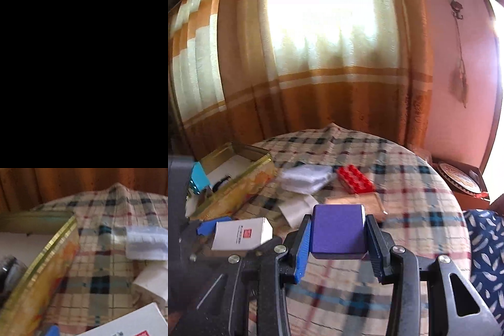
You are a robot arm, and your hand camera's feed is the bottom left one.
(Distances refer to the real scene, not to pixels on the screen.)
> How far does the point at (129, 250) sit from the point at (150, 176)? Answer in a sentence.
A straight line from the point at (150, 176) to the point at (129, 250) would be 53.2 cm long.
> Compare the depth of the point at (38, 175) and the point at (144, 219). Which is farther? Answer in a sentence.
Between the point at (38, 175) and the point at (144, 219), the more distant from the lens is the point at (38, 175).
> Find the depth of the point at (148, 287). Answer in a sentence.
Looking through the camera, the point at (148, 287) is about 13.2 cm away.
> Quick sanity check: the point at (129, 250) more than 6.9 cm out from the camera?
yep
> How far is the point at (29, 170) away from the point at (38, 175)? Answer in a sentence.
The 3D distance between the point at (29, 170) and the point at (38, 175) comes to 4.9 cm.
> How far is the point at (148, 287) away from the point at (138, 187)? Answer in a sentence.
Measured point to point, the point at (148, 287) and the point at (138, 187) are 57.6 cm apart.
